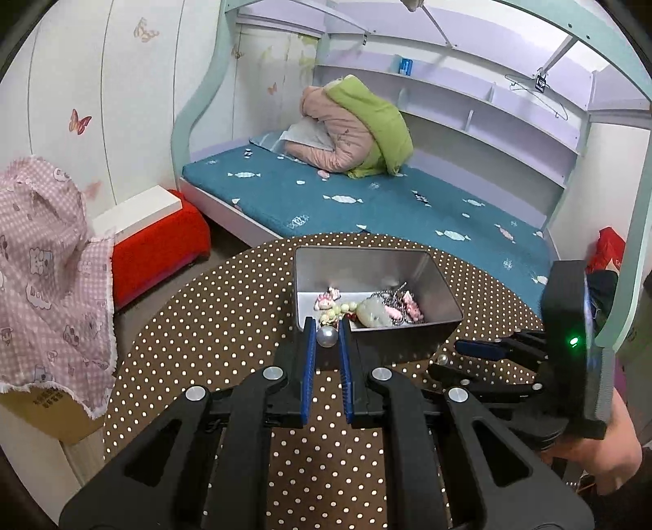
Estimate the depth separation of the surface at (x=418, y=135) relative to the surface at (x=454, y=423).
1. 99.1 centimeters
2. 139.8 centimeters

2

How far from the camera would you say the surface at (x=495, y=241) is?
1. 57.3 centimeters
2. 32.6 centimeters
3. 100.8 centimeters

3

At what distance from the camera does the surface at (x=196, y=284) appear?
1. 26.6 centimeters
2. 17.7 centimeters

1

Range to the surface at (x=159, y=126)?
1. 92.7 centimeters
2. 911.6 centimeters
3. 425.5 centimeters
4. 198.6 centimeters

1

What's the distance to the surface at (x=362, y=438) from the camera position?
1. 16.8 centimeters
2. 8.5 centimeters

1

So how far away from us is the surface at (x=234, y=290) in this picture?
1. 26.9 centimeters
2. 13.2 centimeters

1

